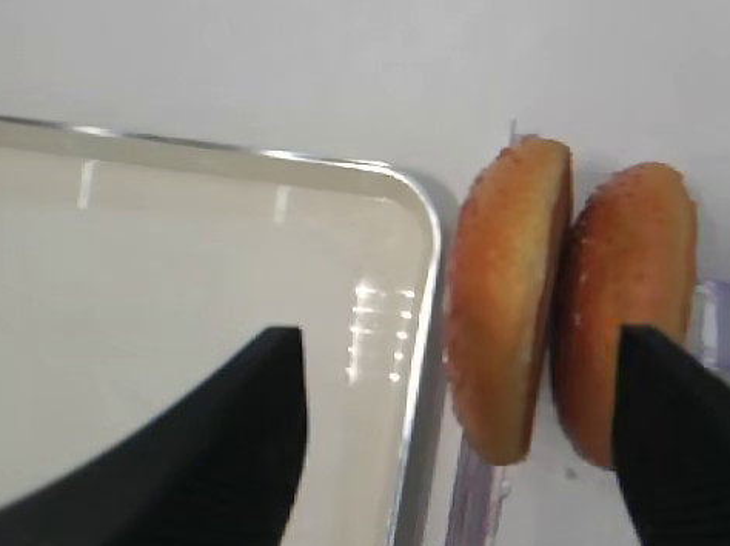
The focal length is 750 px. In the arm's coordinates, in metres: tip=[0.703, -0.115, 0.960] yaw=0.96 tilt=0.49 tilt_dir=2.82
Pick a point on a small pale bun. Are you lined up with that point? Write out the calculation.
Small pale bun: at (513, 220)
Going straight down, the gripper lands at: (493, 347)
Error right in the picture ≈ 0.005 m
Error up in the picture ≈ 0.031 m
Picture right, in the arm's axes = (cos(yaw), sin(yaw)) = (cos(0.96), sin(0.96)) = (0.574, 0.819)
Picture up, in the arm's axes = (-sin(yaw), cos(yaw)) = (-0.819, 0.574)
Move = error right * picture right + error up * picture up = 0.005 * (0.574, 0.819) + 0.031 * (-0.819, 0.574) = (-0.023, 0.022) m
New position = tip + move = (0.703, -0.115) + (-0.023, 0.022) = (0.680, -0.093) m
Length of the move = sqrt((-0.023)^2 + 0.022^2) = 0.032 m
Lined up (within 0.02 m)? 0.032 >= 0.02, so no
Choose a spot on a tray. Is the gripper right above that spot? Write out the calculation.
Tray: at (130, 259)
Going straight down, the gripper lands at: (493, 347)
Error right in the picture ≈ -0.159 m
Error up in the picture ≈ 0.024 m
Picture right, in the arm's axes = (cos(yaw), sin(yaw)) = (cos(0.96), sin(0.96)) = (0.574, 0.819)
Picture up, in the arm's axes = (-sin(yaw), cos(yaw)) = (-0.819, 0.574)
Move = error right * picture right + error up * picture up = -0.159 * (0.574, 0.819) + 0.024 * (-0.819, 0.574) = (-0.111, -0.116) m
New position = tip + move = (0.703, -0.115) + (-0.111, -0.116) = (0.592, -0.231) m
Length of the move = sqrt((-0.111)^2 + (-0.116)^2) = 0.161 m
Lined up (within 0.02 m)? 0.161 >= 0.02, so no
